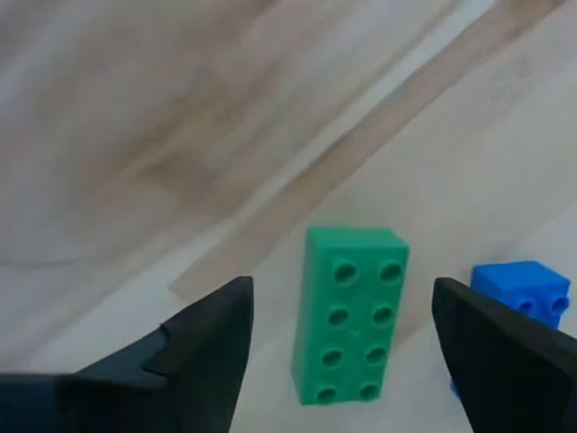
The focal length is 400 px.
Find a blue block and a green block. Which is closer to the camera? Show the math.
Blue block: pixel (519, 284), depth ~ 15.4 cm
Green block: pixel (356, 256), depth ~ 12.6 cm
Depths: 12.6 < 15.4
Closer to the camera: green block
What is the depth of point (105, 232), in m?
0.129
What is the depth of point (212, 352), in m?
0.073
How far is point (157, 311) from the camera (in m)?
0.143
